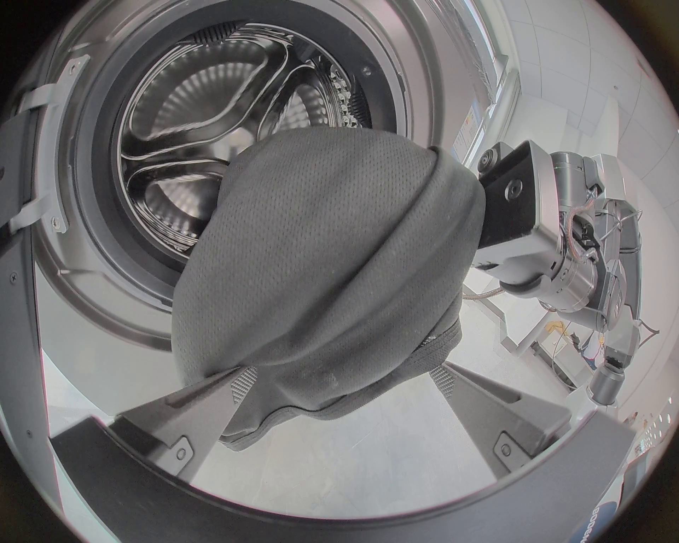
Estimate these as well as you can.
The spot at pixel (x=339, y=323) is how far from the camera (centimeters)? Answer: 7.5 centimeters
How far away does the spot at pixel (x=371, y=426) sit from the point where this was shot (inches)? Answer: 15.6 inches
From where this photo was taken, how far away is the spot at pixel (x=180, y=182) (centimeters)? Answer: 28.5 centimeters
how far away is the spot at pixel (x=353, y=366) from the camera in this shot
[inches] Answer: 3.3 inches
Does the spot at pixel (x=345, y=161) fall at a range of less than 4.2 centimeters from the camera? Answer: no
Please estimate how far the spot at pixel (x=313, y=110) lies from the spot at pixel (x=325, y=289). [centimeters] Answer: 48.0 centimeters
